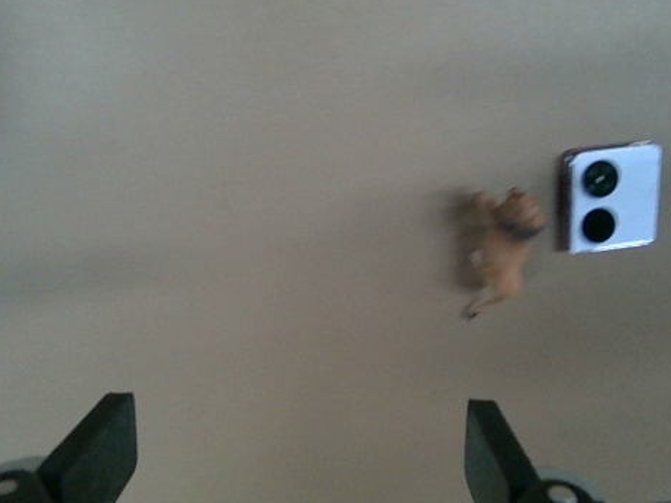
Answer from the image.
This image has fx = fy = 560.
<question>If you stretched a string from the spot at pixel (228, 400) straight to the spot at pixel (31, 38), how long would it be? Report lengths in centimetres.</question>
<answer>around 33.0 centimetres</answer>
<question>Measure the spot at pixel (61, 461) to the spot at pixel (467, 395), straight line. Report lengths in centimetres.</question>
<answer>around 45.0 centimetres</answer>
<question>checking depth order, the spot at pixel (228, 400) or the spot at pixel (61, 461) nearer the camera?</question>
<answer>the spot at pixel (61, 461)</answer>
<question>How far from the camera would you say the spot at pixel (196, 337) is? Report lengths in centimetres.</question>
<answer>around 48.2 centimetres</answer>
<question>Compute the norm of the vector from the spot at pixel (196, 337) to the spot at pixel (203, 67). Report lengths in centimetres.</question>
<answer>around 22.2 centimetres</answer>
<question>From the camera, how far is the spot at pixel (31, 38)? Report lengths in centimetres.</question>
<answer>around 39.2 centimetres</answer>
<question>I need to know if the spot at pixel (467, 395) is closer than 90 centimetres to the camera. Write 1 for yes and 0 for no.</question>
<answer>1</answer>
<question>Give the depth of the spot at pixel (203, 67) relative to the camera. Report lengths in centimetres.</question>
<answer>around 40.8 centimetres</answer>
